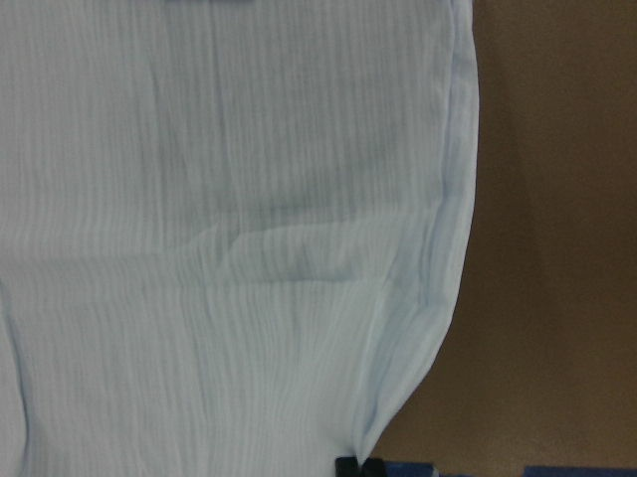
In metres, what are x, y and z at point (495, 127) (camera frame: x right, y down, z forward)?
(0.080, -0.050, 0.209)

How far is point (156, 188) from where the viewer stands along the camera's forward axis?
232mm

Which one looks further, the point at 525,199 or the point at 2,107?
the point at 2,107

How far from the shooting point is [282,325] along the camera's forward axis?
0.733 ft

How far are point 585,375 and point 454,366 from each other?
5.8cm

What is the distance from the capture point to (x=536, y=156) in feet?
0.680

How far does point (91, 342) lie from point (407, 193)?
179 mm

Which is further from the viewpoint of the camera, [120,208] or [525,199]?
[120,208]

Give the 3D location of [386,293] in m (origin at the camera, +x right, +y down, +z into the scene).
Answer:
(0.031, 0.027, 0.215)

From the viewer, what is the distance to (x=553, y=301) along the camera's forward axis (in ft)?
0.684

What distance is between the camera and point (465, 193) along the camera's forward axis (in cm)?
21.0

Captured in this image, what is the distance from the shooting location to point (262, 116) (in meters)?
0.223

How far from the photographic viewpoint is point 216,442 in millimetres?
231

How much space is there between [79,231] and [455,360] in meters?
0.199

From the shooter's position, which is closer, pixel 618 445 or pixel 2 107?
pixel 618 445

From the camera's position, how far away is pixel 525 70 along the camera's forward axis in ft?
0.678

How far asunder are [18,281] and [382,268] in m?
0.192

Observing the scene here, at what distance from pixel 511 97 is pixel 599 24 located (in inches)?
1.91

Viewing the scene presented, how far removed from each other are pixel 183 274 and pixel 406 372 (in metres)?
0.117

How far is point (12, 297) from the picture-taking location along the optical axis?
0.244 m

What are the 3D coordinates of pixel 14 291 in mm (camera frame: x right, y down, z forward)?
(-162, 29, 244)
